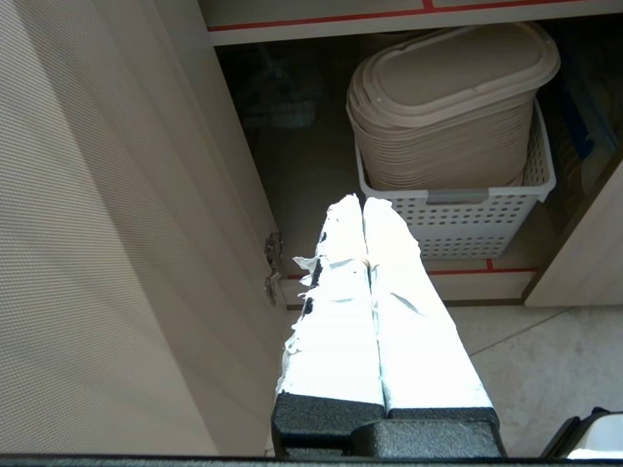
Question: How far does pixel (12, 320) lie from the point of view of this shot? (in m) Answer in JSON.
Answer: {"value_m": 0.215}

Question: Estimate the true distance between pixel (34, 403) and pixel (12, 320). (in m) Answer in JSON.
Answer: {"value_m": 0.049}

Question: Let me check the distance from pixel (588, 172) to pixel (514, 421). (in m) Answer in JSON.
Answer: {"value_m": 0.390}

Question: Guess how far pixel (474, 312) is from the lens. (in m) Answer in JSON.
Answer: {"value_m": 0.746}

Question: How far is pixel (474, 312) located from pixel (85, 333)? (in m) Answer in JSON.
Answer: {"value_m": 0.654}

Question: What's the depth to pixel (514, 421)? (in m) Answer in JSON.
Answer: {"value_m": 0.637}

